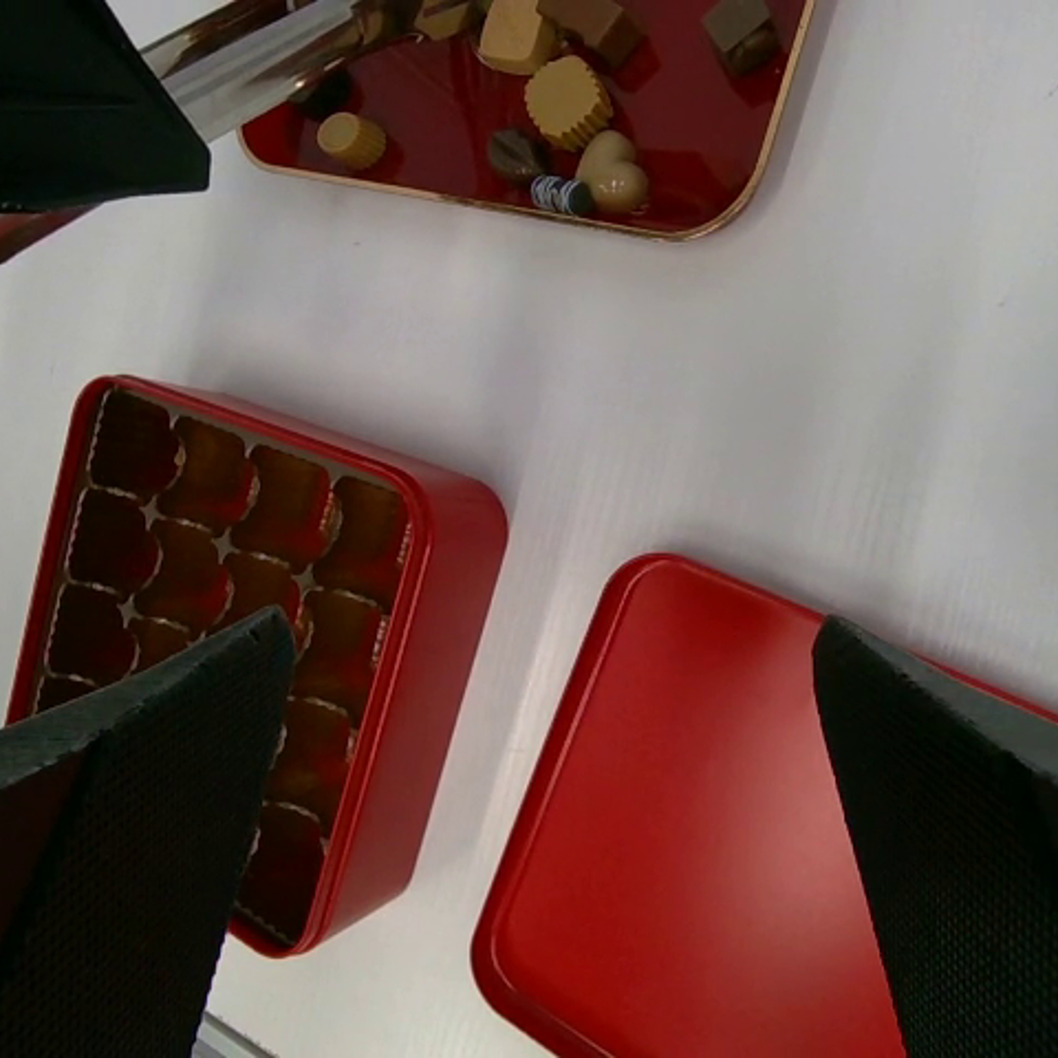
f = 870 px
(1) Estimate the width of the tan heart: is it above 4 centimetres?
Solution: No
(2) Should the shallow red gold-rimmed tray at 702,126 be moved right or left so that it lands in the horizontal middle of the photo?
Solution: Left
